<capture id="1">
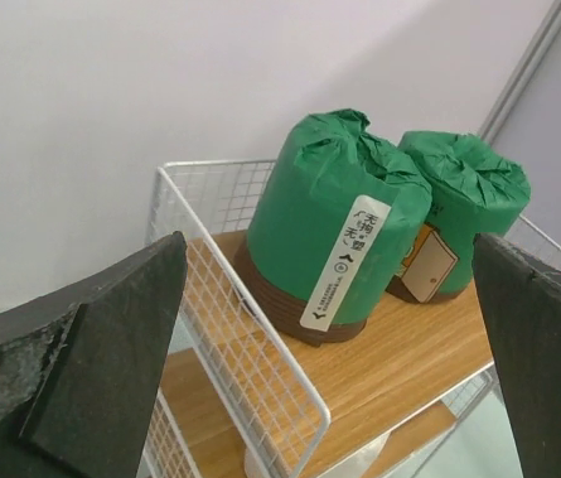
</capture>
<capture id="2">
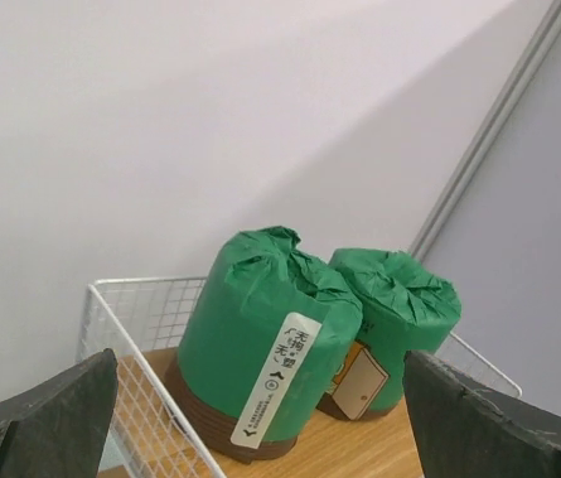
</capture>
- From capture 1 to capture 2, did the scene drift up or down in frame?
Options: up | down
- down
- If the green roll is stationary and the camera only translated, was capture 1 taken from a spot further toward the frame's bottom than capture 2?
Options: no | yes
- yes
